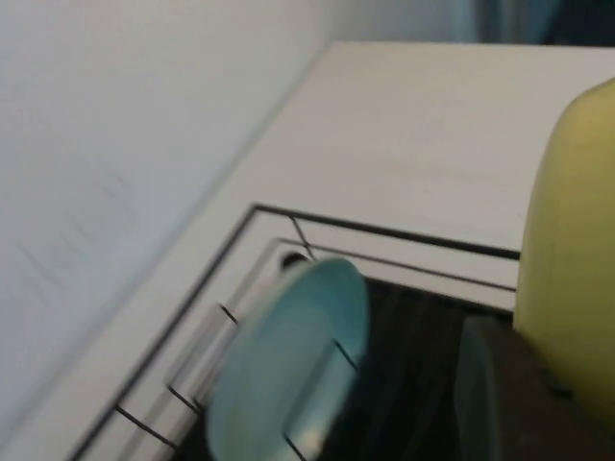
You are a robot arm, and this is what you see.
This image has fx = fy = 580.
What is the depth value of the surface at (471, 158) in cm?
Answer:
~63.7 centimeters
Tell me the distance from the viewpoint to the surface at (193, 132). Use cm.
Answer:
~71.5 centimeters
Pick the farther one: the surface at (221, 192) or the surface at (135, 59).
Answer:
the surface at (221, 192)
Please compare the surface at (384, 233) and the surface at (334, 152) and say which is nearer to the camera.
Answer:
the surface at (384, 233)
